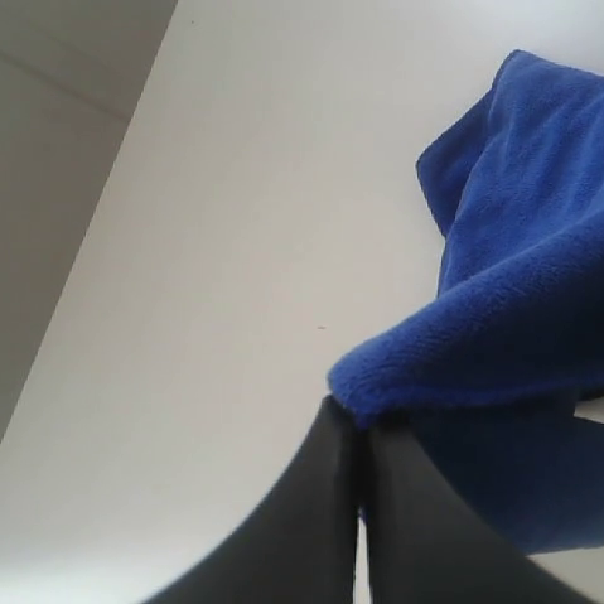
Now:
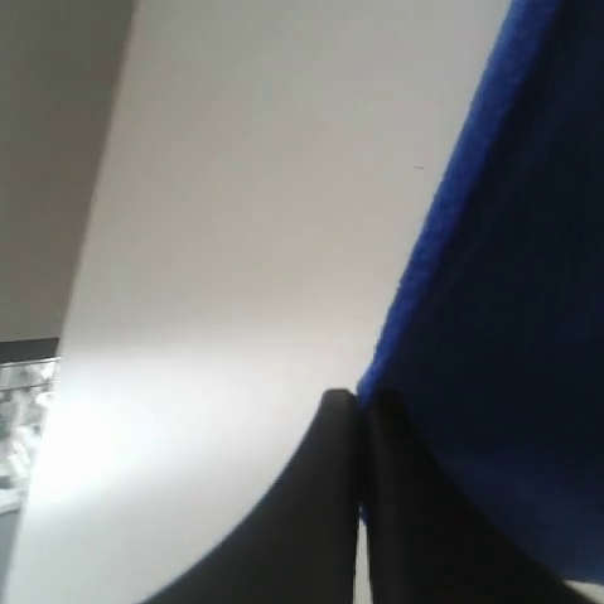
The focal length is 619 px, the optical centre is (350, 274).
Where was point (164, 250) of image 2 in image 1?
[89, 440]
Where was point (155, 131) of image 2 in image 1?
[88, 334]
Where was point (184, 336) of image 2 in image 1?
[105, 522]
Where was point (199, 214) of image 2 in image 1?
[126, 402]
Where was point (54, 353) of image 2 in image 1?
out of view
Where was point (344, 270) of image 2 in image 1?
[257, 431]
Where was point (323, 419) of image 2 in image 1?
on the gripper
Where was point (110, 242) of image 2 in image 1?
[34, 442]
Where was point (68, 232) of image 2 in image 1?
out of view
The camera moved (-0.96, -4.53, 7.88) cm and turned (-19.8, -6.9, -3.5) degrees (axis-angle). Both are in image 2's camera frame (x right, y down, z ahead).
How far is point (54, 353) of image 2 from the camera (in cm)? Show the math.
Same point in image 1: out of view, so can't triangulate
Depth ≈ 93.3 cm
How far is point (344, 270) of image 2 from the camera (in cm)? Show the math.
Same point in image 1: (257, 431)
Lens distortion: small
With the camera's turn undone = (257, 431) rotated by (19.8, 6.9, 3.5) degrees = (332, 210)
Disparity in y = 210 - 270 = -60 px
Pixels from centre = 210 - 274 = -64 px
Depth = (focal length · move down - pixels from centre · move ahead) / disparity = (619 · (-4.53) - (-64) · 7.88) / (-60) = (-2804.07 - (-504.32)) / (-60) = -2299.75 / (-60) = 38.3 cm
